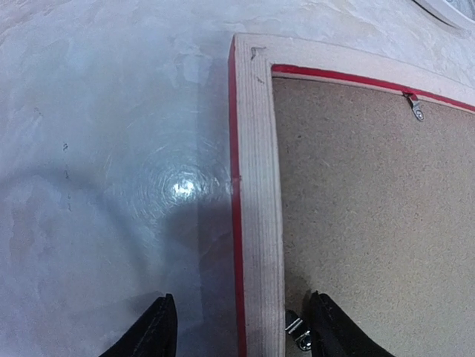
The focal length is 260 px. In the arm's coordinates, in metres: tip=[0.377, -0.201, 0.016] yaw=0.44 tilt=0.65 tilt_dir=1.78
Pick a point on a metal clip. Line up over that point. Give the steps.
Metal clip: at (413, 100)
Going straight down, the gripper lands at: (241, 308)
Offset right in the picture ≈ 0.102 m
Offset up in the picture ≈ 0.096 m
Picture right, in the arm's axes = (cos(yaw), sin(yaw)) = (cos(0.44), sin(0.44)) = (0.905, 0.426)
Picture up, in the arm's axes = (-sin(yaw), cos(yaw)) = (-0.426, 0.905)
Move = offset right * picture right + offset up * picture up = 0.102 * (0.905, 0.426) + 0.096 * (-0.426, 0.905) = (0.051, 0.130) m
Goal = tip + move = (0.377, -0.201) + (0.051, 0.130) = (0.428, -0.071) m
Distance to move = sqrt(0.051^2 + 0.130^2) = 0.140 m
Lined up already (within 0.02 m)? 0.140 >= 0.02, so no
